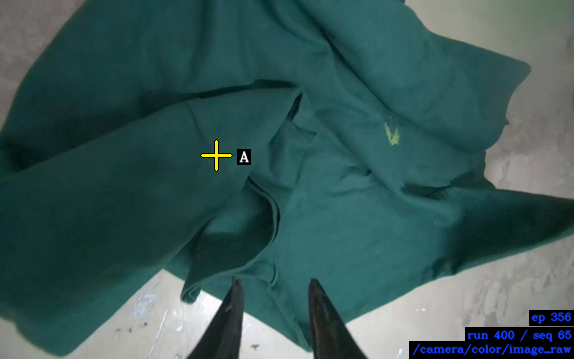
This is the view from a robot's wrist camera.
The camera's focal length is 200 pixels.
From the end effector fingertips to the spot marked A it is 8.5 cm.
